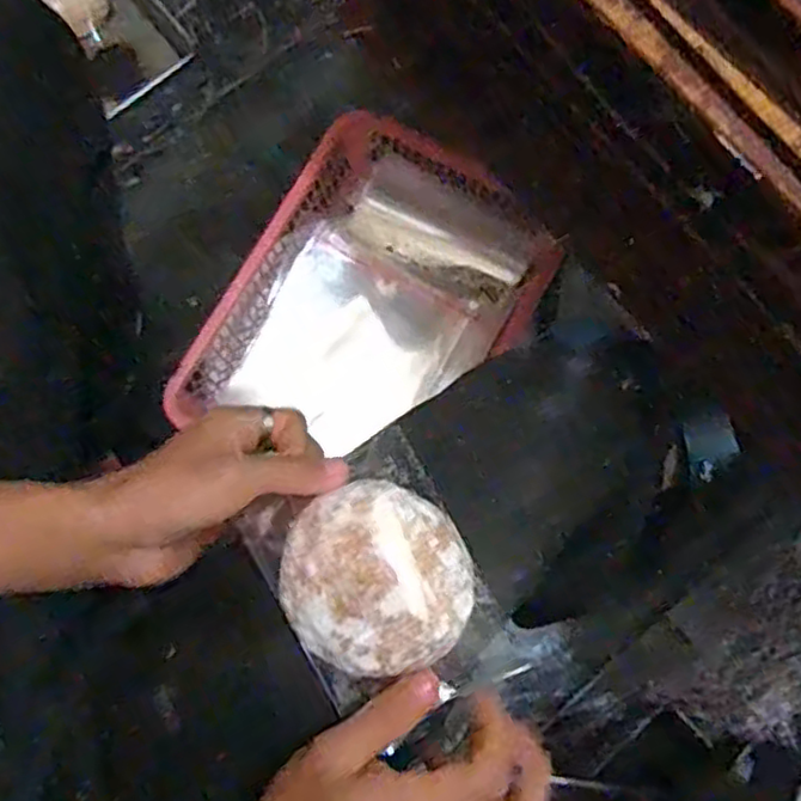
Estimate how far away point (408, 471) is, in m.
0.352
